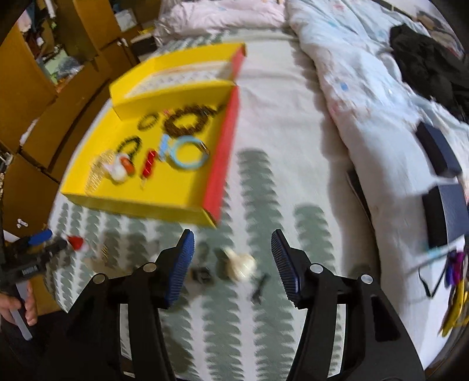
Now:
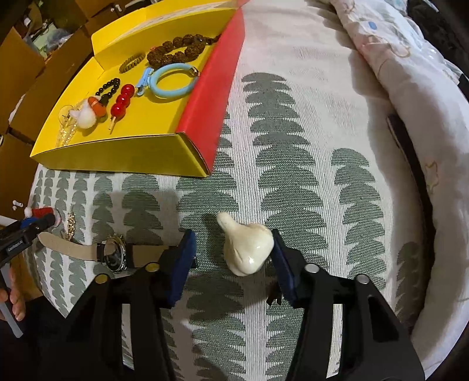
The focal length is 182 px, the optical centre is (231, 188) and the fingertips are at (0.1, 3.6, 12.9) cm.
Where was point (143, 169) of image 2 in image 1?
[171, 218]
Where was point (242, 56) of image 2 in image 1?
[237, 132]
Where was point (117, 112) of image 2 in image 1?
[147, 175]
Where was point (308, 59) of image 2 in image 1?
[288, 130]
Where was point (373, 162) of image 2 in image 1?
[328, 211]
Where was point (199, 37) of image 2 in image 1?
[204, 109]
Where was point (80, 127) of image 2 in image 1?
[113, 179]
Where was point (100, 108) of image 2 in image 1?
[131, 167]
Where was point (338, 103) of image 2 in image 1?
[306, 168]
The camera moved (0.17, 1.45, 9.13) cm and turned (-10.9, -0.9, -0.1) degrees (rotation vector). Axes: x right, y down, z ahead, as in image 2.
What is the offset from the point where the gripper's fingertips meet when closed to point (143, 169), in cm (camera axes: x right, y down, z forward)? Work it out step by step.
Match in image 1: (171, 218)
Lens distortion: too large to triangulate
Depth ≈ 13.9 cm
Right of the camera ≈ -7.3 cm
Down from the camera ≈ -1.6 cm
Offset = (right, down, depth) - fingertips = (-7.3, -1.6, 13.9) - (0.1, 3.6, 12.9) = (-7.4, -5.2, 1.0) cm
Between the fingers? no
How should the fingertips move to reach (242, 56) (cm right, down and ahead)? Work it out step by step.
Match in image 1: (237, 132)
Lens distortion: too large to triangulate
Depth ≈ 18.7 cm
Right of the camera ≈ 1.3 cm
Down from the camera ≈ -16.8 cm
Offset = (right, down, depth) - fingertips = (1.3, -16.8, 18.7) - (0.1, 3.6, 12.9) = (1.2, -20.4, 5.8) cm
Between the fingers? no
